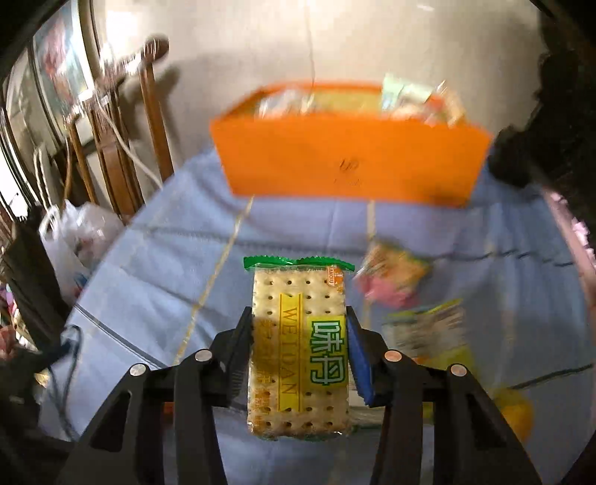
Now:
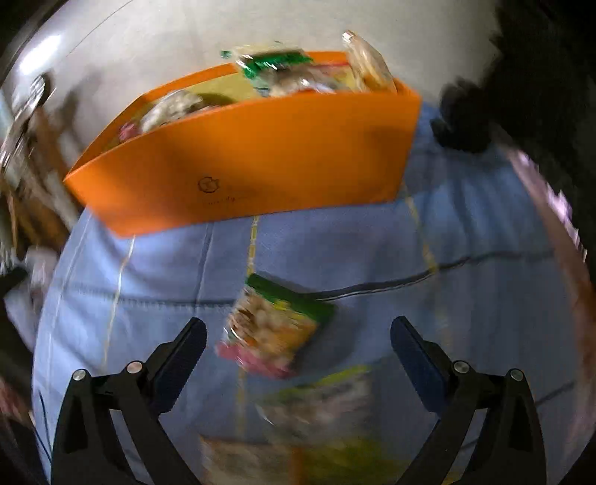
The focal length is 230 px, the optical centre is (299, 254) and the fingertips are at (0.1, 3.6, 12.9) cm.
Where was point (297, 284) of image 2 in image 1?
[406, 247]
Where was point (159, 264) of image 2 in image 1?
[285, 220]
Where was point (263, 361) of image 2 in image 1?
[393, 289]
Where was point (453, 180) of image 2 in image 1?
[503, 202]
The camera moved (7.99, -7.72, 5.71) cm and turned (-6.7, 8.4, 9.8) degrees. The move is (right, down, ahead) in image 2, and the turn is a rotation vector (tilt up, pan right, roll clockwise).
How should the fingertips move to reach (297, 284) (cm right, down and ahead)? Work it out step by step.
Match in image 1: (406, 247)
Lens distortion: small
Corrected for the turn = (406, 247) rotated by (6.7, -8.4, -9.8) degrees = (364, 206)
Parallax in y = 206 - 284 = -78 px
Pixels from centre = 206 - 254 = -48 px
Depth = (focal length * move down - pixels from centre * move ahead) / parallax = (230 * (-7.72) - (-48) * 5.71) / (-78) = (-1775.6 - (-274.08)) / (-78) = -1501.52 / (-78) = 19.3 cm
Right of the camera = (x - centre x) * depth / focal length = (297 - 299) * 19.3 / 230 = -0.2 cm
Down from the camera = (y - centre y) * depth / focal length = (284 - 254) * 19.3 / 230 = 2.5 cm
Offset = (right, down, depth) - fingertips = (-0.2, 2.5, 19.3) - (0.1, 3.6, 12.9) = (-0.3, -1.1, 6.4) cm
Between the fingers? no
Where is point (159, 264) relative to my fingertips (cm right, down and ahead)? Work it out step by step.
Match in image 1: (285, 220)
Lens distortion: too large to triangulate
Depth ≈ 20.7 cm
Right of the camera ≈ -14.6 cm
Down from the camera ≈ 1.1 cm
Offset = (right, down, depth) - fingertips = (-14.6, 1.1, 20.7) - (0.1, 3.6, 12.9) = (-14.7, -2.5, 7.8) cm
Between the fingers? no
